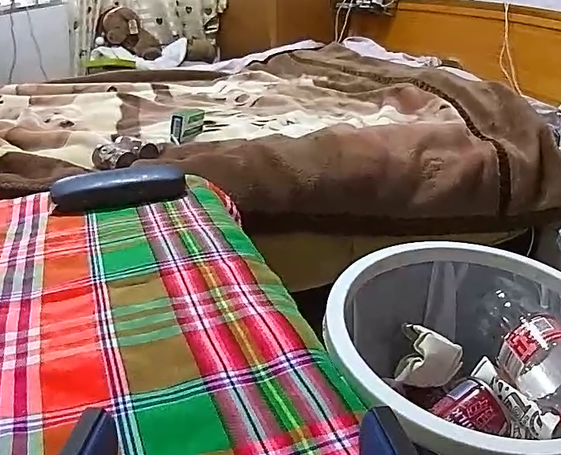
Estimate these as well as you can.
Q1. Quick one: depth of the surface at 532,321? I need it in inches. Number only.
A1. 12.8

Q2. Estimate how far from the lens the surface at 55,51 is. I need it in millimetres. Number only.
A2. 2448

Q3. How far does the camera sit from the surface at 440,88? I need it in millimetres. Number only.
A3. 1220

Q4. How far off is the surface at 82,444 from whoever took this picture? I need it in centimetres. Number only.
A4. 9.0

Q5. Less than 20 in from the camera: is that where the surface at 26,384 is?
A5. Yes.

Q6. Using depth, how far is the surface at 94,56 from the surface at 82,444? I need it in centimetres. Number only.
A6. 273.4

